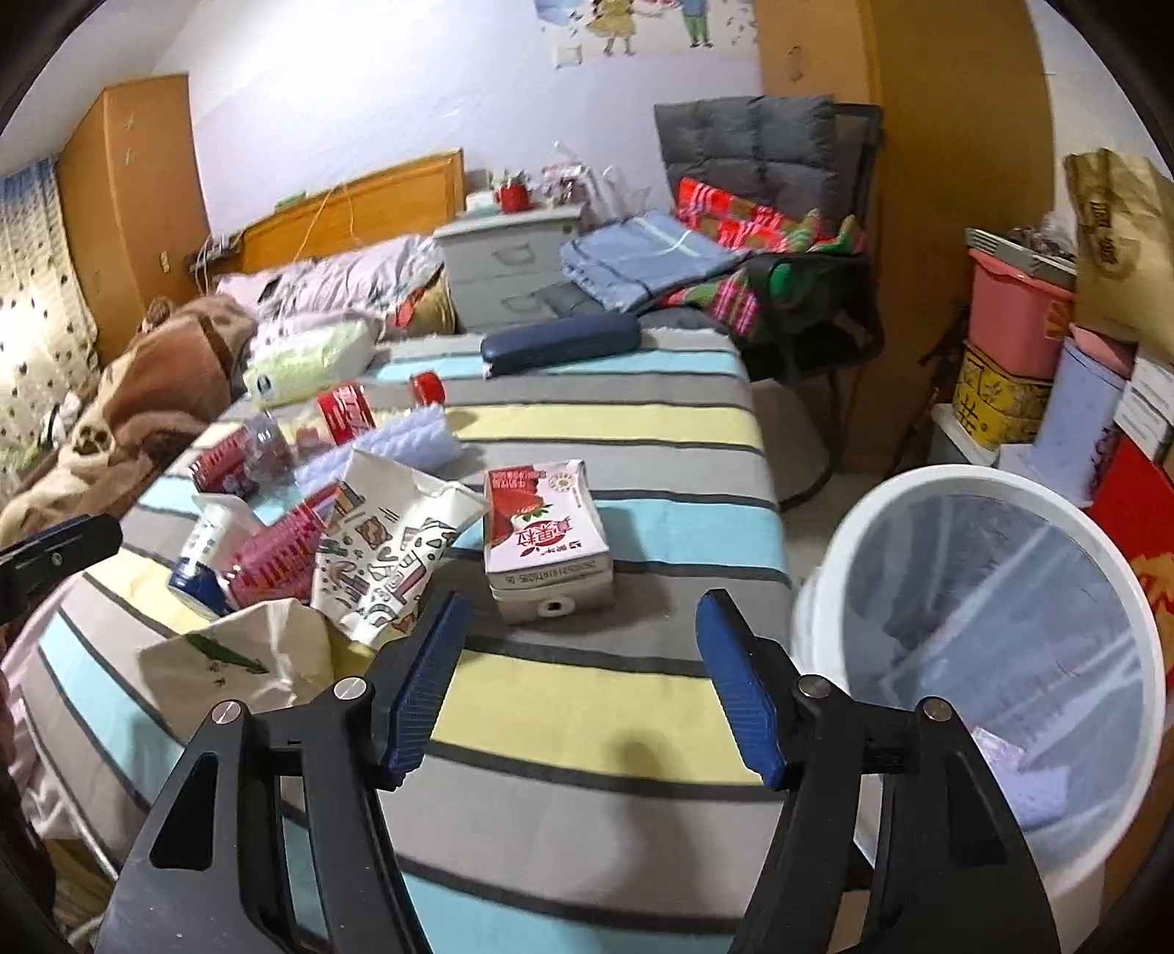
1. Can you tell whether the pink milk carton is broader than 9.8 cm?
No.
2. How far from the camera would you say the pink milk carton is?
18.6 cm.
